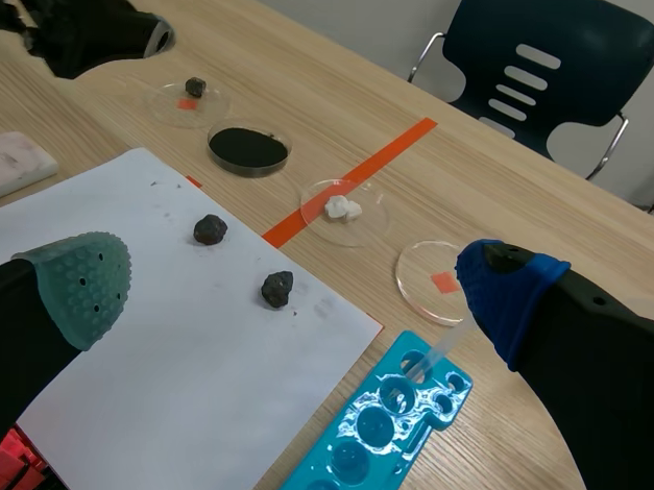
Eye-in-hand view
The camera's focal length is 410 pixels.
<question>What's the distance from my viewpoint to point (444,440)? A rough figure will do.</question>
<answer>Maybe 0.28 m.</answer>
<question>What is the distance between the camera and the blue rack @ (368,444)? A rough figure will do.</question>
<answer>Around 0.24 m.</answer>
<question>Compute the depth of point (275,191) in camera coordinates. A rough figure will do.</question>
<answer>About 0.41 m.</answer>
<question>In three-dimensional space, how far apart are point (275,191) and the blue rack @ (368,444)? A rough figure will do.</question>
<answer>That's roughly 0.25 m.</answer>
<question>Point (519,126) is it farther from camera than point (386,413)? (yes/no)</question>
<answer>yes</answer>
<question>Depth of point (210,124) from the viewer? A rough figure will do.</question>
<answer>I'd say 0.46 m.</answer>
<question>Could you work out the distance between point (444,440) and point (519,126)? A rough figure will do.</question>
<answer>Roughly 1.03 m.</answer>
